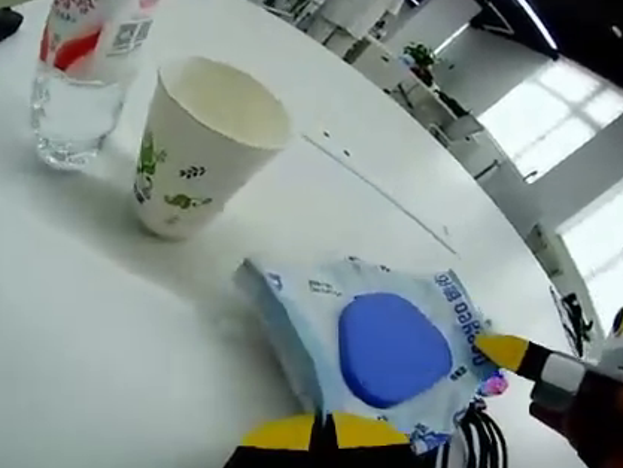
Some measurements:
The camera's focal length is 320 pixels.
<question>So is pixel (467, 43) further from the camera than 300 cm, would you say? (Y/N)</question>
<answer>Y.</answer>
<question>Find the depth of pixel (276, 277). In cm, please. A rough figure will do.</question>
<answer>14</answer>
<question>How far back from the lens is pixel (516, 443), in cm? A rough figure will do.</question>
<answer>26</answer>
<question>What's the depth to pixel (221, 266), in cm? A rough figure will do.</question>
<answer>18</answer>
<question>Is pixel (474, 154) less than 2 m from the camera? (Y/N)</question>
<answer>N.</answer>
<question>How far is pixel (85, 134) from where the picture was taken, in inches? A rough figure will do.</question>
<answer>5</answer>
